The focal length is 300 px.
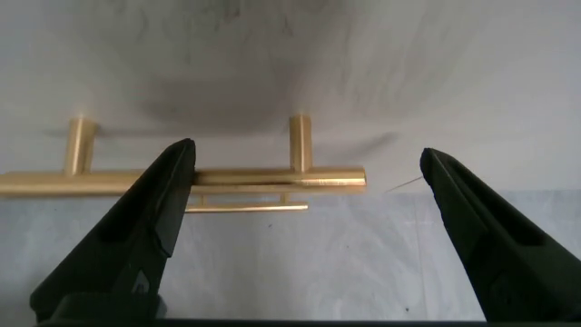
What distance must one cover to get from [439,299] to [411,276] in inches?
2.48

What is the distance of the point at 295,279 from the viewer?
0.491 meters

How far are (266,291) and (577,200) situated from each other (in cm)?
58.2

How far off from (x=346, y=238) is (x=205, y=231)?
238 mm

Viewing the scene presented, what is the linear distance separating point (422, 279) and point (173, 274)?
0.419 meters

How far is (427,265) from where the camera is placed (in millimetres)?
515

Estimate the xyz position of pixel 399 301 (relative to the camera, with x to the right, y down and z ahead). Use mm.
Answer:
(189, 237, 505)

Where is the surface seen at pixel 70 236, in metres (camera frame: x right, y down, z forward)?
(-0.355, 0.119, 0.476)

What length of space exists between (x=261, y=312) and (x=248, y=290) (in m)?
0.041

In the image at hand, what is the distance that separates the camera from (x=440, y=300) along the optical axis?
20.10 inches

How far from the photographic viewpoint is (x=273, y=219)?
50.2 cm

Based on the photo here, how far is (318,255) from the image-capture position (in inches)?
19.72

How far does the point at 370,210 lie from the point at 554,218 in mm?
334

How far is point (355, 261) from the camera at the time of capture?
50.5cm

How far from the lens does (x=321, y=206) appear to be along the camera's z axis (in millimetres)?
515

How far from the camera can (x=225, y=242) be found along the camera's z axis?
1.613ft

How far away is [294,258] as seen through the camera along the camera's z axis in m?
0.497

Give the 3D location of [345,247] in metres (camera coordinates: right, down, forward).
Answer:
(0.096, 0.145, 0.507)
